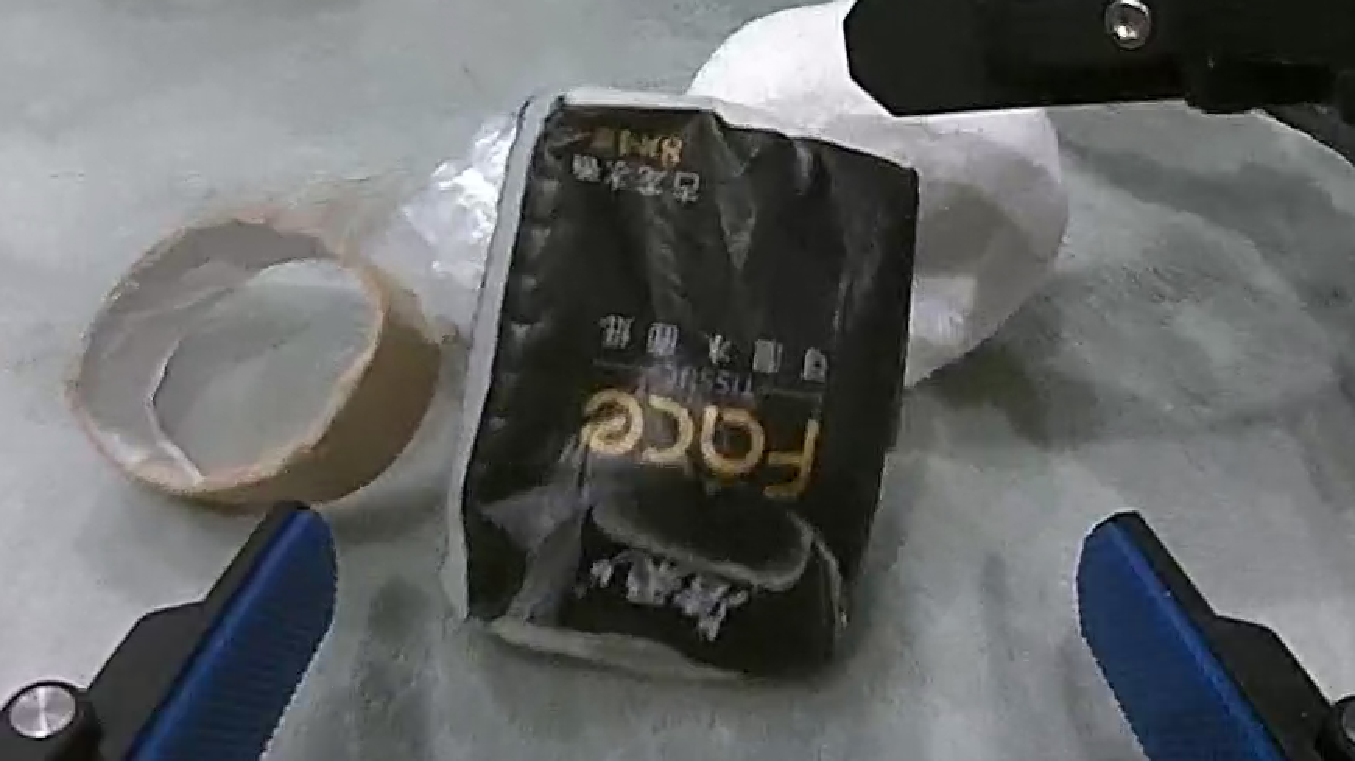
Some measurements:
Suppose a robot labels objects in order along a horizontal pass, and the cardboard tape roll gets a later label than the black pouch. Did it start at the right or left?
right
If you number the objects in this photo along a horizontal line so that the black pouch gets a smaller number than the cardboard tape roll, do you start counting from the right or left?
right
